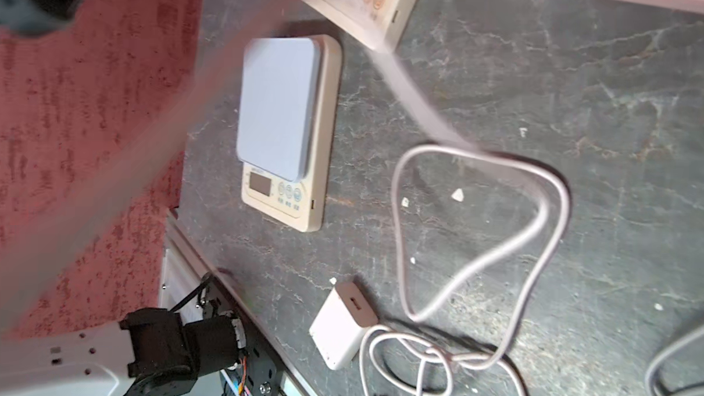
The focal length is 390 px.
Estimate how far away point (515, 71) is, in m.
0.250
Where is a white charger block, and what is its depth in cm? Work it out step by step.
Pixel: (344, 318)
Edge pixels: (320, 353), (362, 295)
Size in the image = sqrt((362 - 320)^2 + (353 - 295)^2) = 72 px
Actual size ≈ 6.6 cm
Distance from the camera = focal length * actual size / size in the image = 390 * 6.6 / 72 = 35.8 cm
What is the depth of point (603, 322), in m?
0.217
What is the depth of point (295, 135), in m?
0.369
